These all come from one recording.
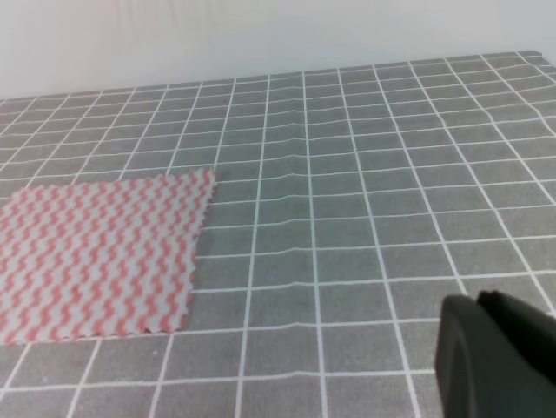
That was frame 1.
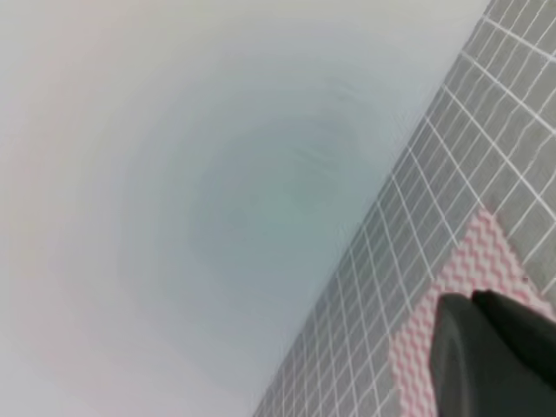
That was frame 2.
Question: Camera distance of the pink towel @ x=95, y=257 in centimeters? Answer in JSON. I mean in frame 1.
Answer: {"value_cm": 39.3}

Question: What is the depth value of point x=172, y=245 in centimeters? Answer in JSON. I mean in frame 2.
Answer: {"value_cm": 78.7}

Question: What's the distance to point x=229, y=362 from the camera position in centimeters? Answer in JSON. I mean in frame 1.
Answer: {"value_cm": 29.9}

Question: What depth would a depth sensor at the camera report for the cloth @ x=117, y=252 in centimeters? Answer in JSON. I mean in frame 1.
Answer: {"value_cm": 39.4}

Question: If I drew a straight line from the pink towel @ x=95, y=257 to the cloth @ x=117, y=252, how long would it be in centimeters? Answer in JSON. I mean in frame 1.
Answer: {"value_cm": 1.6}

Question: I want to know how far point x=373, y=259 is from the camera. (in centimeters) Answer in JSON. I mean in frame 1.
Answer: {"value_cm": 35.9}

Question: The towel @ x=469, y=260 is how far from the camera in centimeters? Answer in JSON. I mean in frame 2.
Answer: {"value_cm": 47.6}

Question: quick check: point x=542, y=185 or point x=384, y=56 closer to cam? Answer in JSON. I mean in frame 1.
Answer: {"value": "point x=542, y=185"}

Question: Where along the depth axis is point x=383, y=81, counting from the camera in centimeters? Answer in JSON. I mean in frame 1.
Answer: {"value_cm": 62.2}

